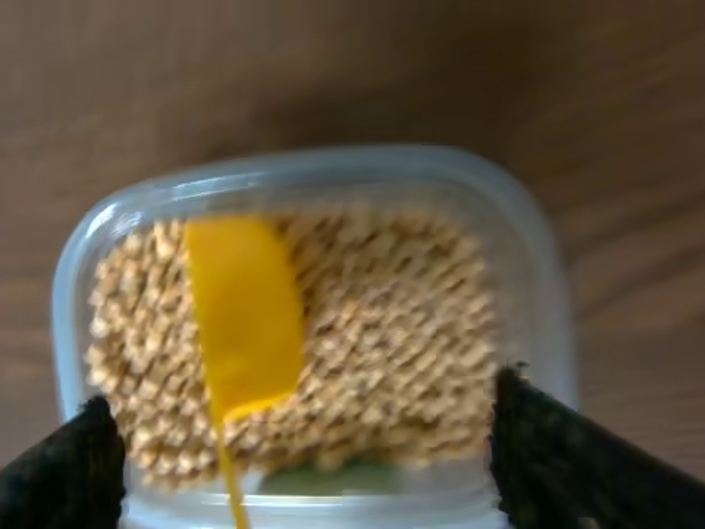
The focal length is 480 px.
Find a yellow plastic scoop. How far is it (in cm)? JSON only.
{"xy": [247, 318], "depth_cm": 15.0}
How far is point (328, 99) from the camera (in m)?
0.213
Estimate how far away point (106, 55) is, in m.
0.235
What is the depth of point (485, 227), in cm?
15.0
